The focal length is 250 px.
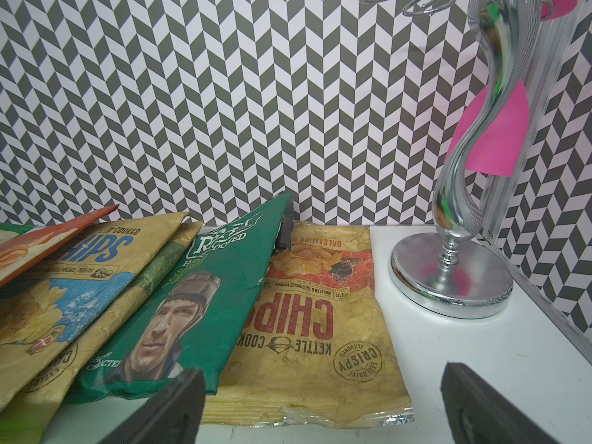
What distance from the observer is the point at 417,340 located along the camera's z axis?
0.247 meters

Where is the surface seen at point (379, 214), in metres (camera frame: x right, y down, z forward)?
(0.154, -0.012, 0.447)

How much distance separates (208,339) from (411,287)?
22.7cm

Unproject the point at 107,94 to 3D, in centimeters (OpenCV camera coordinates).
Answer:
(-29.9, -18.8, 41.5)

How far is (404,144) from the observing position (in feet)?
1.298

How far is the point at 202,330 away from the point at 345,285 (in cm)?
17.8

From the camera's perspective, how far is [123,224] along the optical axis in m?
0.407

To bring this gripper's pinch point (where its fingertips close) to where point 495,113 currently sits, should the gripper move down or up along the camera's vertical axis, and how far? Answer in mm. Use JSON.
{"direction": "up", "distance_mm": 150}

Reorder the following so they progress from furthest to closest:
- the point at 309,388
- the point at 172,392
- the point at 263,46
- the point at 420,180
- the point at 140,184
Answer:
the point at 140,184, the point at 420,180, the point at 263,46, the point at 309,388, the point at 172,392

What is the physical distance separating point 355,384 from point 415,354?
0.074m

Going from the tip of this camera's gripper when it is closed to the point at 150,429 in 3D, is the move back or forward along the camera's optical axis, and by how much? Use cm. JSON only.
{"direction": "back", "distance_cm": 2.5}

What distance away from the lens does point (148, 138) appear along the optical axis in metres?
0.439

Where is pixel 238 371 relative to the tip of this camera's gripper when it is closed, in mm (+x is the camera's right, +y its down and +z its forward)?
(-56, 71, 126)

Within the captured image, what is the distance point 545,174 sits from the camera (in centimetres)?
33.3

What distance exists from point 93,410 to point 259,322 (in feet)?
0.502

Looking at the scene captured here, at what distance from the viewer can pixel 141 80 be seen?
400mm

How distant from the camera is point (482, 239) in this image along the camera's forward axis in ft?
1.389

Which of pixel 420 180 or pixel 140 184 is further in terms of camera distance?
pixel 140 184

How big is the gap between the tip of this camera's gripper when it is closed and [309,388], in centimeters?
13.7

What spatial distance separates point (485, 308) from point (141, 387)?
33.7cm

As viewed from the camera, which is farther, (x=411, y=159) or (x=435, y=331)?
(x=411, y=159)

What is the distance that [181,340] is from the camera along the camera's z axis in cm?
20.8

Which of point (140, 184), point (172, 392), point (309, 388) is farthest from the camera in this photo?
point (140, 184)

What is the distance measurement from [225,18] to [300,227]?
30.7 centimetres

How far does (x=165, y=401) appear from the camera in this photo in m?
0.078

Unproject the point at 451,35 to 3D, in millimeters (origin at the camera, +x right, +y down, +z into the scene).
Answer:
(210, -234, 333)

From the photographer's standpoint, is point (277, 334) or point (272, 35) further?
point (272, 35)
